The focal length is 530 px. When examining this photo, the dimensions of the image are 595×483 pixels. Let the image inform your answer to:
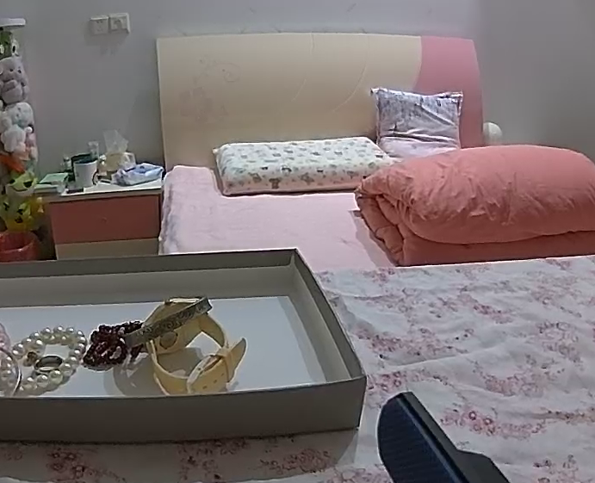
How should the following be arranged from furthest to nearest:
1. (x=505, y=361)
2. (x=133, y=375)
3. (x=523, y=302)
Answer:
(x=523, y=302)
(x=505, y=361)
(x=133, y=375)

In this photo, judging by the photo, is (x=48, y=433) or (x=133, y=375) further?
(x=133, y=375)

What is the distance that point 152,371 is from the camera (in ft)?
1.107

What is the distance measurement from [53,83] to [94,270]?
197.5cm

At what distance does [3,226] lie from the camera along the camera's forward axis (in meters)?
2.112

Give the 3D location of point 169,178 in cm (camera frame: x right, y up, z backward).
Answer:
(-50.7, 25.3, -207.2)

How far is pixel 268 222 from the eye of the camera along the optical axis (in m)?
1.588

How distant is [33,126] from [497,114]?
2195mm

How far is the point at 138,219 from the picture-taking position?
197.8cm

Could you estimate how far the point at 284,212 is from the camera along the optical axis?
5.517 ft

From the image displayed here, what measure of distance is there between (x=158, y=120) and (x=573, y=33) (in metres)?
2.267

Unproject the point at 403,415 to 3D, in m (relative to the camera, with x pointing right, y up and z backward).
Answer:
(0.021, -0.032, -0.094)

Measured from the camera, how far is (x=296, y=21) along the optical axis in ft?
7.231

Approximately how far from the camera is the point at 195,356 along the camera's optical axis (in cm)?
35.8

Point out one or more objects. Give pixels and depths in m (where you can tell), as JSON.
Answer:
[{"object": "dark red bead bracelet", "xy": [113, 344]}, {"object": "shallow grey tray", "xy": [91, 422], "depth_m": 0.256}, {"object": "nightstand", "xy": [104, 215], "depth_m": 1.953}, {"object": "yellow watch", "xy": [195, 357]}, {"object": "pearl bracelet", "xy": [48, 357]}, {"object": "pink quilt", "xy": [496, 207], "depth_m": 1.214}]

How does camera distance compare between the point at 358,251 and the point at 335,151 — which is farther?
the point at 335,151

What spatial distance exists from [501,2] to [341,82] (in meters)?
1.017

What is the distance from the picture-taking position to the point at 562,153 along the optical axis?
138.9 centimetres
